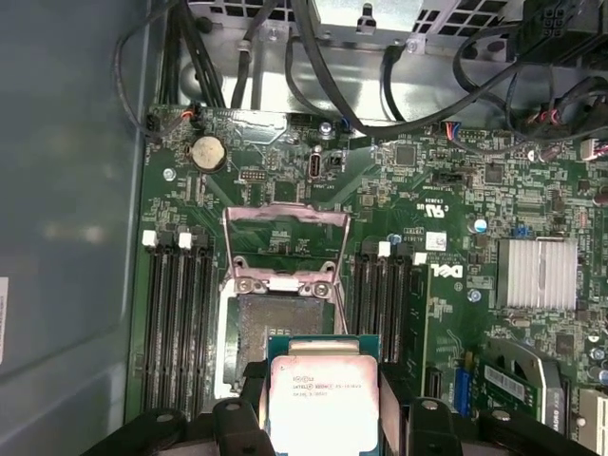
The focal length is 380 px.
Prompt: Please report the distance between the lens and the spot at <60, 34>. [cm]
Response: 14.8 centimetres

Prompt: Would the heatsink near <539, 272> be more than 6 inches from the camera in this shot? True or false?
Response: true

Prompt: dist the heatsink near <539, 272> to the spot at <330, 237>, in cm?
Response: 13.1 centimetres

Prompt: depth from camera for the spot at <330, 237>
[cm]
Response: 23.6 centimetres

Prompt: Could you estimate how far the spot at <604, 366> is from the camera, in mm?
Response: 240 millimetres

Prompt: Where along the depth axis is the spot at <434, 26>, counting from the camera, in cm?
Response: 24.1 centimetres

